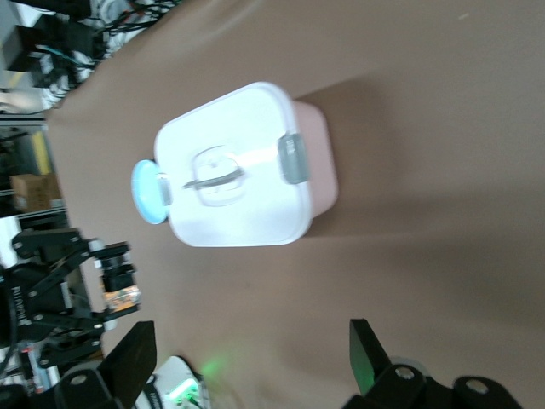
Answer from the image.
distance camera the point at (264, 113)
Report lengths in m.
0.46 meters or so.
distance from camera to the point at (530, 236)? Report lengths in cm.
It's roughly 42 centimeters from the lens.
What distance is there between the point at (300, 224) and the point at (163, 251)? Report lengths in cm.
My estimate is 65 centimeters.
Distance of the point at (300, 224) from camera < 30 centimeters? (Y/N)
N
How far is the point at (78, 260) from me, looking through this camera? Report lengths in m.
Approximately 0.34 meters.
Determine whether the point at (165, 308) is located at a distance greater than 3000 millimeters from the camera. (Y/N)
N
